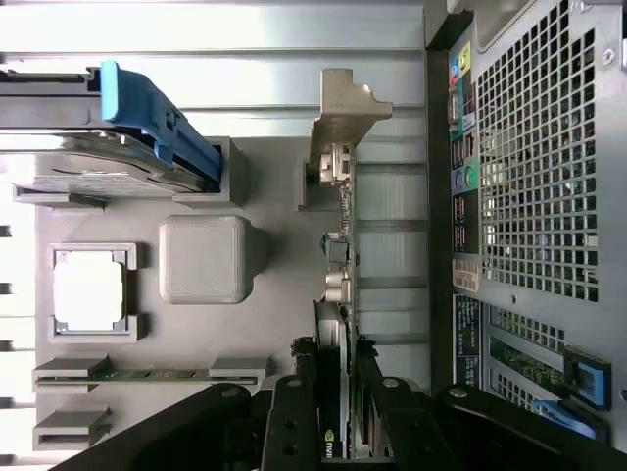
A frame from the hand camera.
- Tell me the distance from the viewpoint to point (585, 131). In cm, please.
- The camera is 13.3 centimetres from point (585, 131).
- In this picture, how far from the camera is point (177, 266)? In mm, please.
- It's 123 millimetres away.
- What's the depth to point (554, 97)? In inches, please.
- About 5.9 inches.
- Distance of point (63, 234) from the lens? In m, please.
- It's 0.261 metres away.
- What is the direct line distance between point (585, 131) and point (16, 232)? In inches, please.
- Roughly 13.2 inches.
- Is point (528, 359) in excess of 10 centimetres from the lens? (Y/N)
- Y
